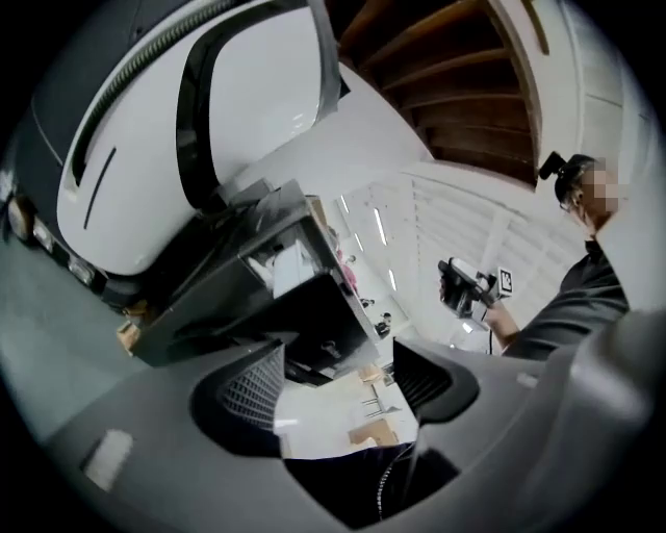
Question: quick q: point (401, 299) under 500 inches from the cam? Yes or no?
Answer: yes

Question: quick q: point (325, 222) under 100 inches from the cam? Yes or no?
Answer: yes

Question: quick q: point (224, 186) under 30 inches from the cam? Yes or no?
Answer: no

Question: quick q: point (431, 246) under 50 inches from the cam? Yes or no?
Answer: no

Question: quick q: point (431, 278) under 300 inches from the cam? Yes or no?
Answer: yes

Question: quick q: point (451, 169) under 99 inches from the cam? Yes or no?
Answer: yes

